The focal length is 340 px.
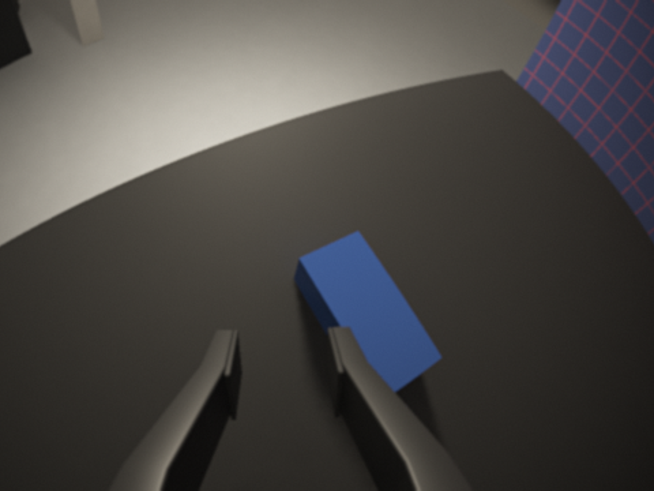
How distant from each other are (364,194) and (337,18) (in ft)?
6.757

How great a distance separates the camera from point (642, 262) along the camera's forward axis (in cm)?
26.9

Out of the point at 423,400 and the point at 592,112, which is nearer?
the point at 423,400

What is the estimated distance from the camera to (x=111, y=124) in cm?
106.7

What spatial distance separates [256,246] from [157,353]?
3.16 inches

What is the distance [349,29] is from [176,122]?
121.8 centimetres

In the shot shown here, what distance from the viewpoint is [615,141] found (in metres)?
0.380

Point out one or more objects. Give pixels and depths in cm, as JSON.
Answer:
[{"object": "block", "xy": [365, 306], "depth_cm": 15.9}]

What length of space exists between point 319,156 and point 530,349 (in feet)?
0.638

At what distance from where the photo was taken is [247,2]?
68.86 inches

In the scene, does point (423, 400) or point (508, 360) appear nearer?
point (423, 400)

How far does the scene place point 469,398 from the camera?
171mm

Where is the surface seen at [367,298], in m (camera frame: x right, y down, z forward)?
(0.019, 0.025, 0.161)

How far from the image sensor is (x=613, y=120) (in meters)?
0.368

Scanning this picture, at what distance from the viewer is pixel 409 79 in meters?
1.540

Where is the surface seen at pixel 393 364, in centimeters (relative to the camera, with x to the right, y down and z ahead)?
(3.1, 5.3, 14.8)

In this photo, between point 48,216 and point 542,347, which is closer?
point 542,347

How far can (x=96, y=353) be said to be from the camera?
0.141 metres
